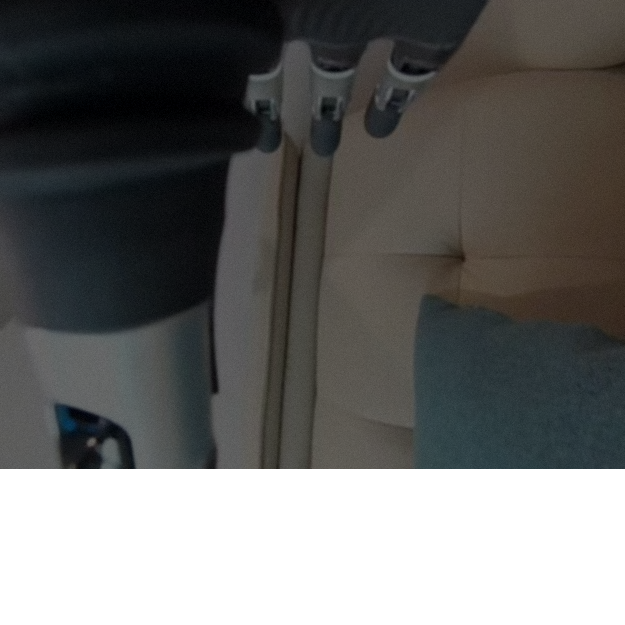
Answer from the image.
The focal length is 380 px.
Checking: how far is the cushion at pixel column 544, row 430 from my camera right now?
23.8 centimeters.
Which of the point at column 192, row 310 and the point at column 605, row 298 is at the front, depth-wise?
The point at column 192, row 310.
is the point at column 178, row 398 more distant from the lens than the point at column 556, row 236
No.
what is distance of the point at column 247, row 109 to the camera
6.4 centimeters.
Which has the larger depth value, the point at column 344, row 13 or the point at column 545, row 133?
The point at column 545, row 133.
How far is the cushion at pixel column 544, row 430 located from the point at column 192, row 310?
25.2 centimeters.
